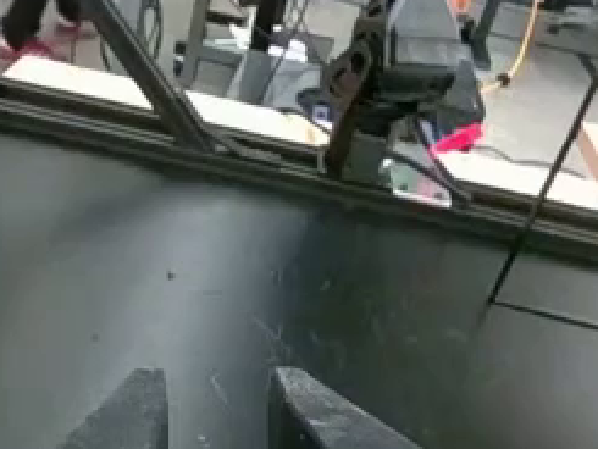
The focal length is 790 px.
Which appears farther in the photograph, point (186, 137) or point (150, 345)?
point (186, 137)

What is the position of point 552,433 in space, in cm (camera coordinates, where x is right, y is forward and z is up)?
(15.0, 50.1, -12.7)

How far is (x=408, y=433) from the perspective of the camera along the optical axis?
0.467 m

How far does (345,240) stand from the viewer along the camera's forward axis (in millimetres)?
652

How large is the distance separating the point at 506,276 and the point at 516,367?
119 millimetres

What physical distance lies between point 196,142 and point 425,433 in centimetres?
34.0

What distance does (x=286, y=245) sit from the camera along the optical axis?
0.623m

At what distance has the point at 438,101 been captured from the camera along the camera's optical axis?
68.5 centimetres

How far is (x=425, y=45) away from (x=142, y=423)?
59.7 cm

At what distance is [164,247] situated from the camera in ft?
1.896

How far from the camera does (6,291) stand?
488 millimetres

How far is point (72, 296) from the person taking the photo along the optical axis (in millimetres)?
500

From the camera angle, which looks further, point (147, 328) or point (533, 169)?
point (533, 169)

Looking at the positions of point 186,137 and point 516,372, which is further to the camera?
point 186,137

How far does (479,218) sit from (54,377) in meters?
0.408

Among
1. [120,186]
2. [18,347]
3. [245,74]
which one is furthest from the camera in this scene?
[245,74]

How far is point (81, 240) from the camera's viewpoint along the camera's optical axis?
56.2 cm

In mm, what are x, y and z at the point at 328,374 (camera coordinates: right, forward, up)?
(16, 495, -93)

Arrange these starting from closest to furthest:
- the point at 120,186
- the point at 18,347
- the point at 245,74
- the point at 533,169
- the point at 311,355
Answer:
the point at 18,347
the point at 311,355
the point at 120,186
the point at 533,169
the point at 245,74

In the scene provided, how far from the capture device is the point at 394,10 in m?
0.634

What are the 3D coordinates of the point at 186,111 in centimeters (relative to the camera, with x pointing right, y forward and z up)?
(-9.9, 68.7, 9.8)

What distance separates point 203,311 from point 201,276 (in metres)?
0.041

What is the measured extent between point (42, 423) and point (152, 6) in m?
1.514
